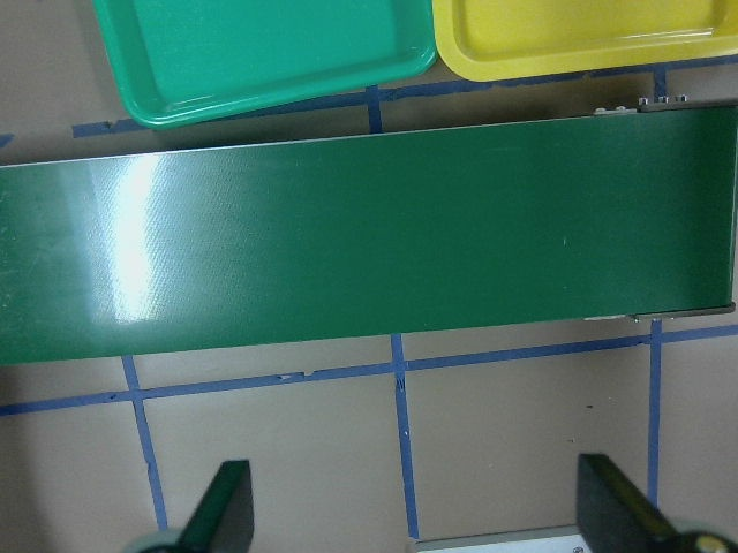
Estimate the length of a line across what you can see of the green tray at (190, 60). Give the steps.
Actual span ~ 24.3 cm
Opposite edges: (111, 63), (430, 63)
Apparent span = 430 - 111 = 319 px
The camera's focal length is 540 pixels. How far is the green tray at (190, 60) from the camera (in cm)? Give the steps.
Depth = focal length * actual span / apparent span = 540 * 24.3 / 319 = 41.1 cm
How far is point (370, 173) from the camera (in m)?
0.38
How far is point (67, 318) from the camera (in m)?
0.40
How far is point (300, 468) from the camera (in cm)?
51.7
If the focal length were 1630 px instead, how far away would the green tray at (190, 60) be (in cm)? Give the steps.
Depth = focal length * actual span / apparent span = 1630 * 24.3 / 319 = 124.2 cm
